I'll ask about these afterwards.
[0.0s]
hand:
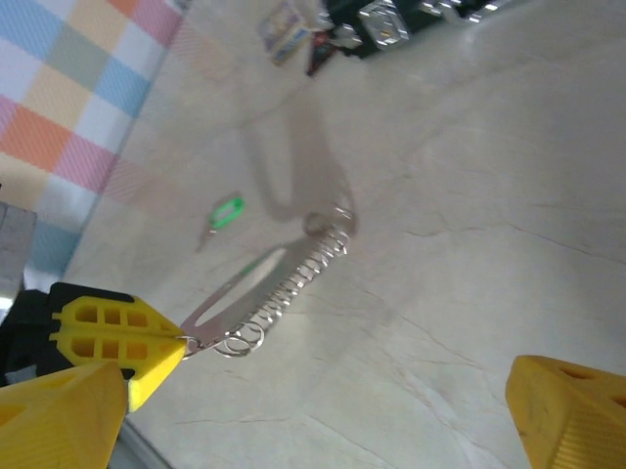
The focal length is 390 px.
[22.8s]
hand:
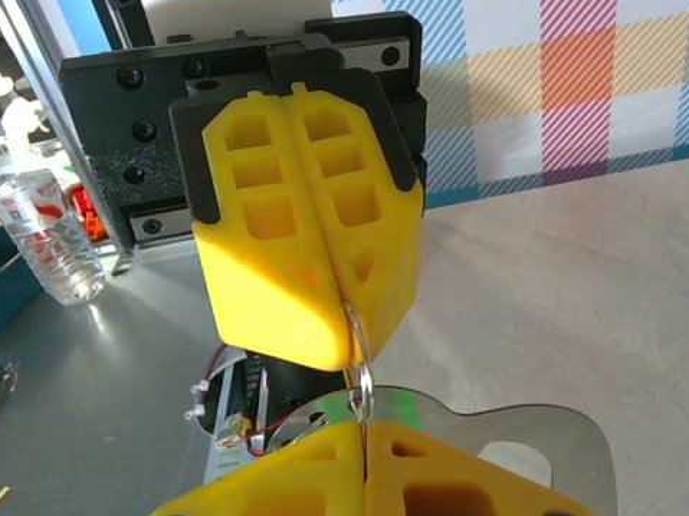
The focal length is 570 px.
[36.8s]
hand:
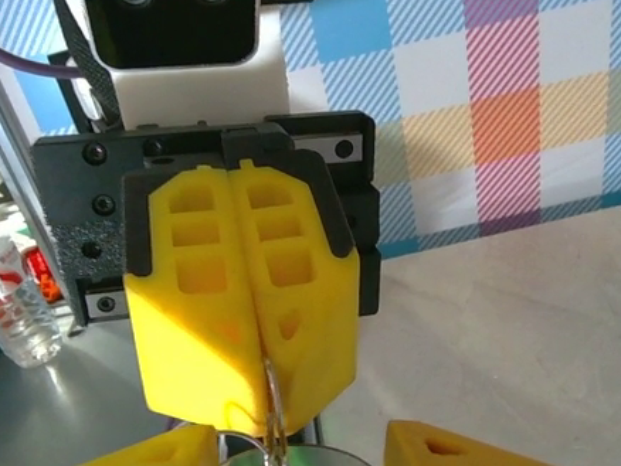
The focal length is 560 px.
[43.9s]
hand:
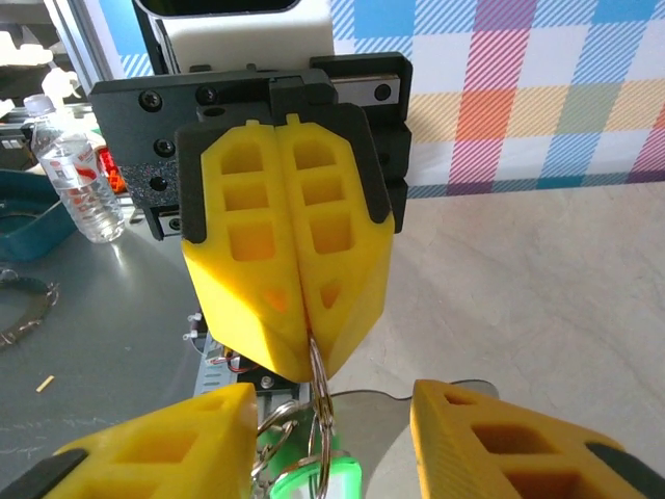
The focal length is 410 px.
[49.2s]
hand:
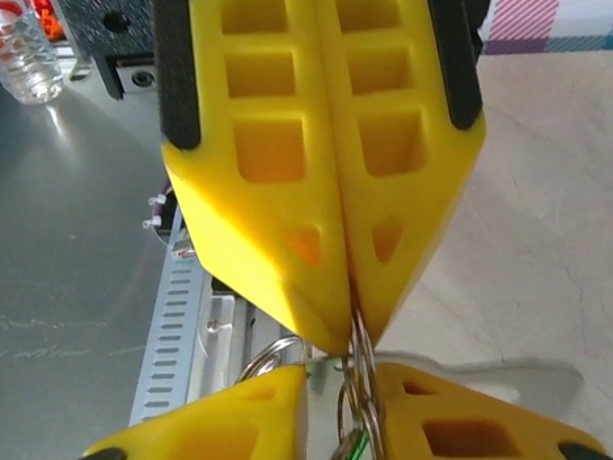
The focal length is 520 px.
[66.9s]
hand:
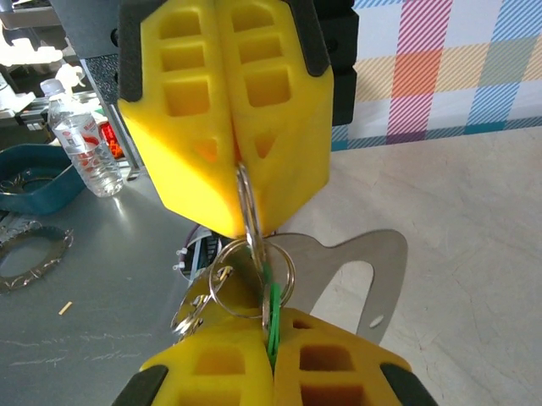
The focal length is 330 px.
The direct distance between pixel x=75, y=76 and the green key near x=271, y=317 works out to 1.185 m.
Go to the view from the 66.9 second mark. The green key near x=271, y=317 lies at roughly 0.078 m from the camera.
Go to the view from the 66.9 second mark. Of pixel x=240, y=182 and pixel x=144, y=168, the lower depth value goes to pixel x=240, y=182.
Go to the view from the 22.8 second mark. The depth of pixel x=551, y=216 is 0.640 m.
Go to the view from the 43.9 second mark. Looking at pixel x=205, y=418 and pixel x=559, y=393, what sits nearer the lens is pixel x=205, y=418.
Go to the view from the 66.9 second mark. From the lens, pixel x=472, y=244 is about 0.472 m away.
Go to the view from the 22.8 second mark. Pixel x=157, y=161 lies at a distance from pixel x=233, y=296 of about 0.061 m.
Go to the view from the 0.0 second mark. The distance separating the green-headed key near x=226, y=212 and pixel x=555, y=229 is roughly 0.310 m.
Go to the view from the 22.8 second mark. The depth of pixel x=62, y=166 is 1.028 m.
